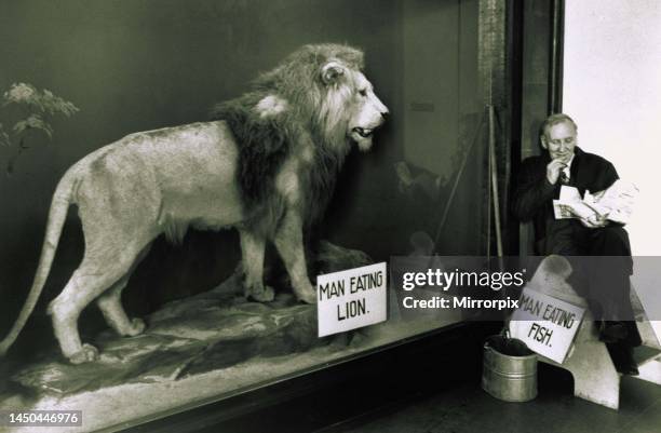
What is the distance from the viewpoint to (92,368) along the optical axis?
218cm

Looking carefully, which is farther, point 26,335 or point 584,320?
point 584,320

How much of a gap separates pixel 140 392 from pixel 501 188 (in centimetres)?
231

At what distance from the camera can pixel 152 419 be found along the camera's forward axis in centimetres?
226

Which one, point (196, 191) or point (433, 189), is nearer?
point (196, 191)

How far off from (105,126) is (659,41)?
10.2 feet

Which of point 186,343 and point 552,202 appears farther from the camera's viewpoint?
point 552,202

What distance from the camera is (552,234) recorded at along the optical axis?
3.18m

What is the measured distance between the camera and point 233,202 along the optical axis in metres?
2.52

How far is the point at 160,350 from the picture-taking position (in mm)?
2332

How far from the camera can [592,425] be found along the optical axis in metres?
2.83

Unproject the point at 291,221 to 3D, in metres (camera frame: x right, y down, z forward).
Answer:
(-0.19, 0.03, 2.72)

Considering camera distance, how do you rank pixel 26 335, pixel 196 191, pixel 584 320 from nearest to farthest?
1. pixel 26 335
2. pixel 196 191
3. pixel 584 320

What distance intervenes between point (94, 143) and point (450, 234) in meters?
2.06

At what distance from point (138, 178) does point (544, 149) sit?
219 centimetres

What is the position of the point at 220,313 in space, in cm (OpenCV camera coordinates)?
(-48, 43, 251)

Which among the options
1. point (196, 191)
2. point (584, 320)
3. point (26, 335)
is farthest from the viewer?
point (584, 320)

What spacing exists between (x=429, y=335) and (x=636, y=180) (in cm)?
166

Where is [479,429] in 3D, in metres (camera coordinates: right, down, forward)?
(0.74, 1.06, 2.82)

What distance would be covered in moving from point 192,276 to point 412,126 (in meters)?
1.43

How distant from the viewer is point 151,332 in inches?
91.5

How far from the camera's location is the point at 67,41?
2051 millimetres

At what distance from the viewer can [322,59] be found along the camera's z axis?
8.81ft
